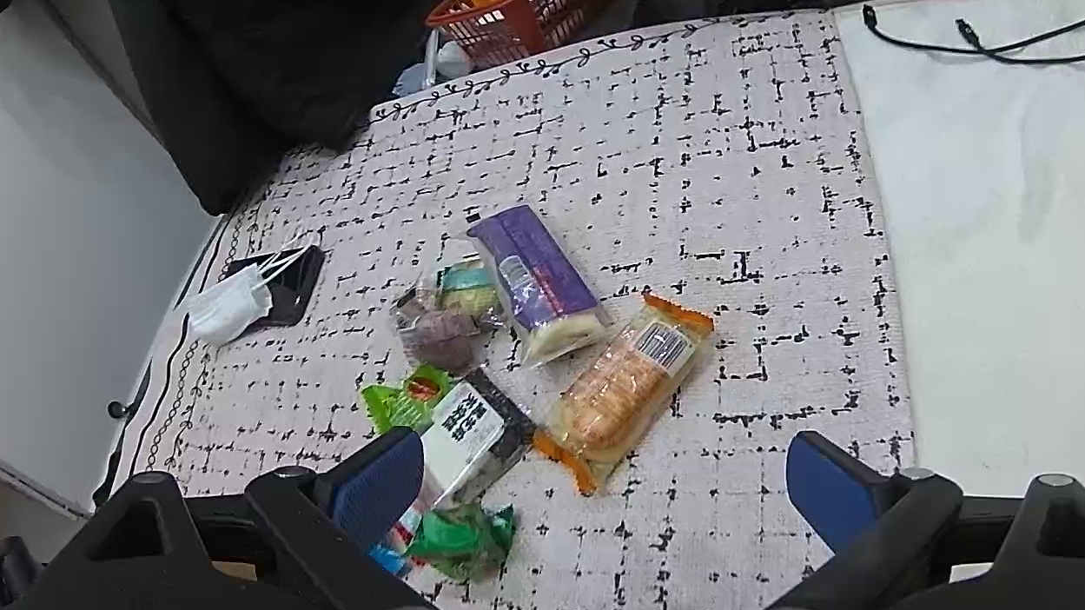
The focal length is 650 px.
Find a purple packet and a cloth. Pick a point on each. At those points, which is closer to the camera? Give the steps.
Purple packet: at (542, 290), depth ≈ 36.7 cm
Cloth: at (262, 43), depth ≈ 57.3 cm
Comparison: 36.7 < 57.3
Closer to the camera: purple packet
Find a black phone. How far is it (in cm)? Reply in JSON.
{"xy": [291, 290], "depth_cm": 52.7}
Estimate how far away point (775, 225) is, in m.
0.373
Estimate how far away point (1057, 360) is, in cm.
26.4
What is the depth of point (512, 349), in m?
0.400
